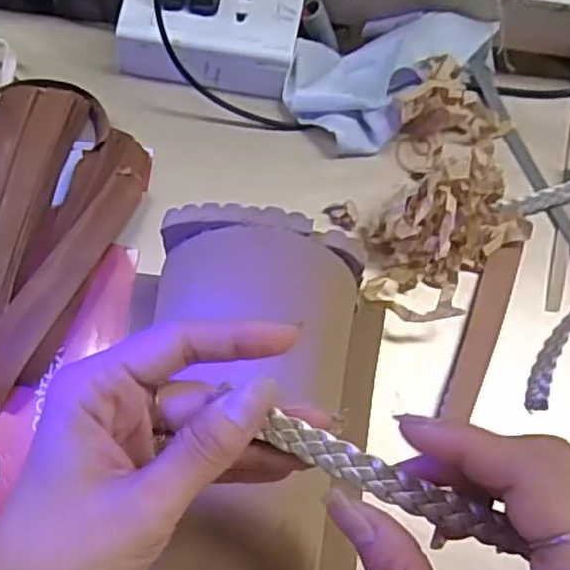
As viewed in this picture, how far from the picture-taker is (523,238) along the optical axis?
0.465 m

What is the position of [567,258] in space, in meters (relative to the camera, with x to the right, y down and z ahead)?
(0.176, -0.009, 0.481)

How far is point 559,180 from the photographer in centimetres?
50.2

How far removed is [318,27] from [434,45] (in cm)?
8.5

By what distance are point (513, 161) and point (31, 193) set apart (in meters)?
0.324

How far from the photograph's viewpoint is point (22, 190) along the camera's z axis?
408 mm

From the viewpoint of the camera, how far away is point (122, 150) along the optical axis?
44.9cm

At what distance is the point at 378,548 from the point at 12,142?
0.351 m

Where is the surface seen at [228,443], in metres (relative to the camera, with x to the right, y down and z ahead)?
(-0.018, 0.050, 0.195)

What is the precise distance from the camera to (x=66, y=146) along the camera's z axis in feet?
1.438

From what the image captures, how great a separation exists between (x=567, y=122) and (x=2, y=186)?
0.386 m

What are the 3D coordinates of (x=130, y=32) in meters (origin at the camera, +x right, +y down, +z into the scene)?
(-0.110, -0.166, 0.460)

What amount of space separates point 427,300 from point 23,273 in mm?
269

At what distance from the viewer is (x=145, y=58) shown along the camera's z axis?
470mm

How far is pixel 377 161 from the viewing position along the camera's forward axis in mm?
493

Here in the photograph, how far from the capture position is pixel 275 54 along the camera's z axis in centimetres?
46.5

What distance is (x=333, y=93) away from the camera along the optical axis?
19.22 inches
